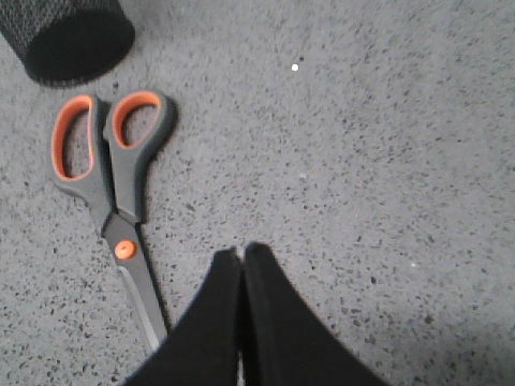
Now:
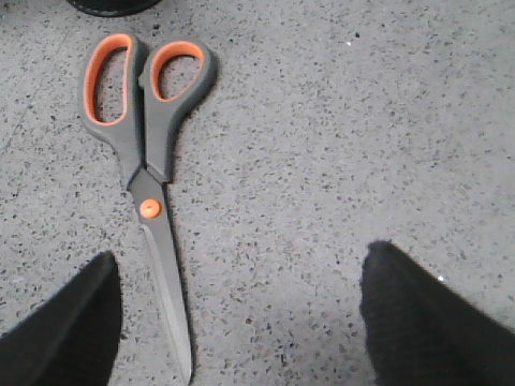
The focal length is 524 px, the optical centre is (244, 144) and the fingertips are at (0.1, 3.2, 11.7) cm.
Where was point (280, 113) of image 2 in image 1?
[240, 140]
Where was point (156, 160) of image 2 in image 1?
[126, 203]
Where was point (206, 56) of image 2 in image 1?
[163, 101]
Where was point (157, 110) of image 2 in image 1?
[122, 158]
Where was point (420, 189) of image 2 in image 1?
[380, 184]
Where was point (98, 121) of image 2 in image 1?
[67, 178]
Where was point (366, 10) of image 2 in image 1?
[306, 36]
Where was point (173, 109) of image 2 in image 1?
[137, 154]
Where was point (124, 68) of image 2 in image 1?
[88, 125]
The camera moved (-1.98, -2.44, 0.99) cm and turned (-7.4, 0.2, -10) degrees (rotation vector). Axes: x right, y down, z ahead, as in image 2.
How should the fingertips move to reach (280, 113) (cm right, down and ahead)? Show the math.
Match in image 1: (240, 140)
Lens distortion: small
Corrected for the turn = (240, 140) rotated by (7.4, -0.2, 10) degrees = (245, 71)
Parallax in y = 71 - 113 = -42 px
Pixels from centre = 71 - 144 = -73 px
Depth = (focal length * move down - pixels from centre * move ahead) / parallax = (524 * (-2.44) - (-73) * 0.99) / (-42) = (-1278.56 - (-72.27)) / (-42) = -1206.29 / (-42) = 28.7 cm
Right of the camera = (x - centre x) * depth / focal length = (280 - 244) * 28.7 / 524 = 2.0 cm
Down from the camera = (y - centre y) * depth / focal length = (113 - 144) * 28.7 / 524 = -1.7 cm
From the fingertips = (right, down, depth) - fingertips = (2.0, -1.7, 28.7) - (0.1, 3.2, 11.7) = (1.9, -4.9, 17.0) cm
Between the fingers? no
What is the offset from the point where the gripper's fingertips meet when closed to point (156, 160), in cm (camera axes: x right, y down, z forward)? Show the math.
Match in image 1: (126, 203)
Lens distortion: small
Corrected for the turn = (126, 203) rotated by (7.4, -0.2, 10) degrees = (122, 114)
Parallax in y = 114 - 160 = -46 px
Pixels from centre = 114 - 144 = -30 px
Depth = (focal length * move down - pixels from centre * move ahead) / parallax = (524 * (-2.44) - (-30) * 0.99) / (-46) = (-1278.56 - (-29.7)) / (-46) = -1248.86 / (-46) = 27.1 cm
Right of the camera = (x - centre x) * depth / focal length = (156 - 244) * 27.1 / 524 = -4.6 cm
Down from the camera = (y - centre y) * depth / focal length = (160 - 144) * 27.1 / 524 = 0.8 cm
From the fingertips = (right, down, depth) - fingertips = (-4.6, 0.8, 27.1) - (0.1, 3.2, 11.7) = (-4.7, -2.4, 15.4) cm
Between the fingers? no
